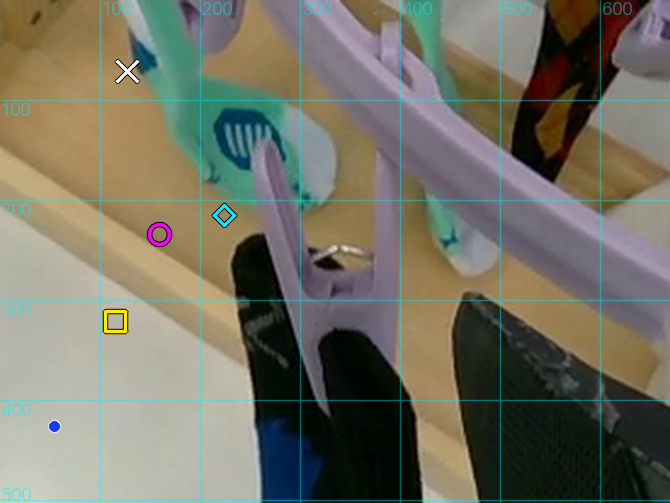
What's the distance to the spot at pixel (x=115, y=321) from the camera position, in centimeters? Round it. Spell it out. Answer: Fifty-five centimetres
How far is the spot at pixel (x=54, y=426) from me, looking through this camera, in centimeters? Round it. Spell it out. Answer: Fifty-three centimetres
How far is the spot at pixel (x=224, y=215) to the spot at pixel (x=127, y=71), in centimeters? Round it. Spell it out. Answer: Twelve centimetres
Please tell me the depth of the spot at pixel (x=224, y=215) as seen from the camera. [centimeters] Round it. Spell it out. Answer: Fifty-nine centimetres
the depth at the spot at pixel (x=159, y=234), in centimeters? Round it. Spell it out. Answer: Fifty-seven centimetres
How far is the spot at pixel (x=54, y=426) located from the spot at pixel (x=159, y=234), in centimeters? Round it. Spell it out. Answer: Thirteen centimetres
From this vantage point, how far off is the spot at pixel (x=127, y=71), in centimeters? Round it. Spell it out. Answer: Sixty-one centimetres
